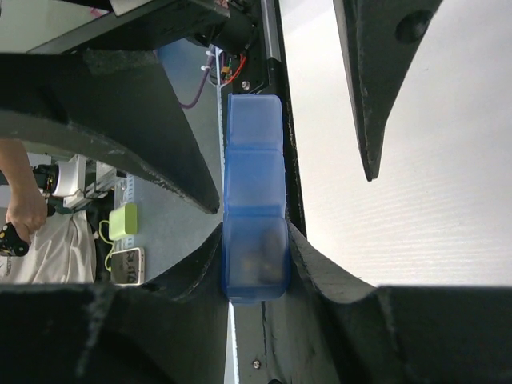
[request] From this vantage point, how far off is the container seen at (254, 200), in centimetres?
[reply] 11.5
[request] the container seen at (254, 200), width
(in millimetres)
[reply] 23
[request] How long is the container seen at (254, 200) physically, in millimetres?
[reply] 84
